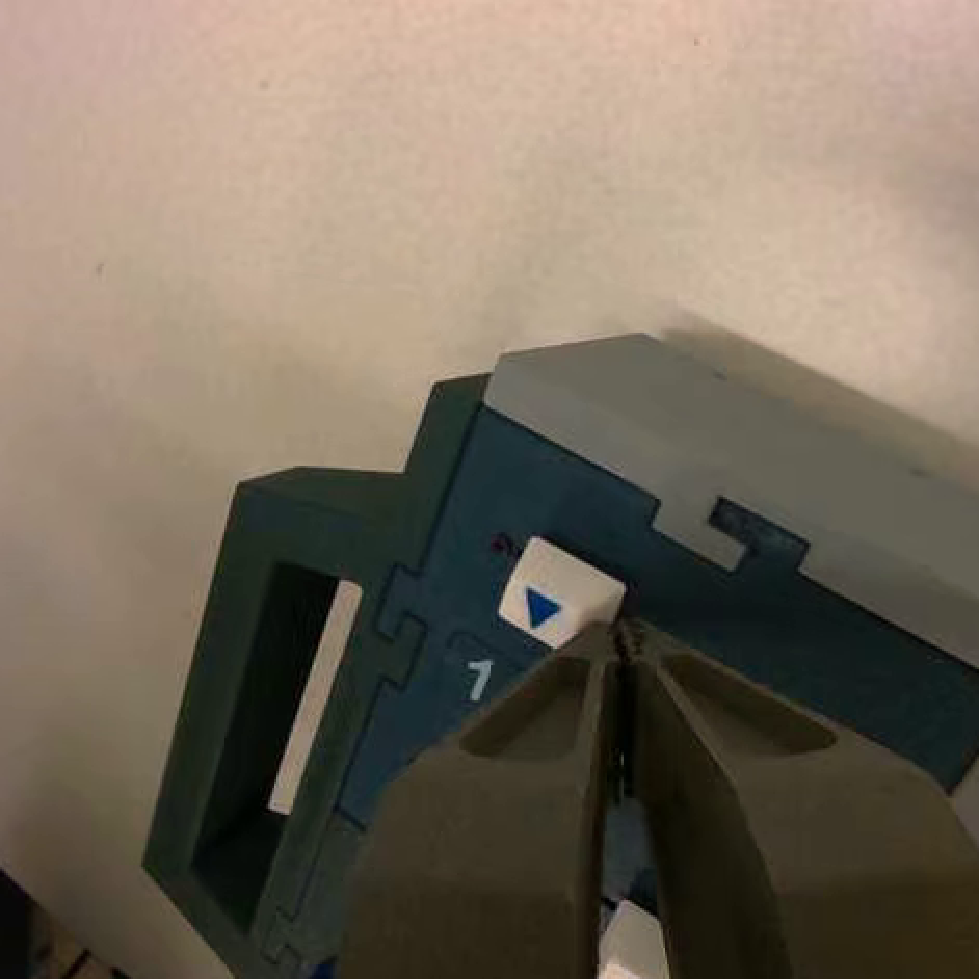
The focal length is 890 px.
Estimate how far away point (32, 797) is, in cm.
39.4
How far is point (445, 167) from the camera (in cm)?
24.8
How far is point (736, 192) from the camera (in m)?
0.217
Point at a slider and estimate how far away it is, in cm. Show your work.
Position in the image: (560, 593)
Opposite edges: (538, 639), (581, 562)
Size in pixels = √((581 - 538)² + (639 - 562)²) = 88 px
True size ≈ 1.6 cm
Depth = focal length · true size / size in pixels = 890 · 1.6 / 88 = 16.2 cm
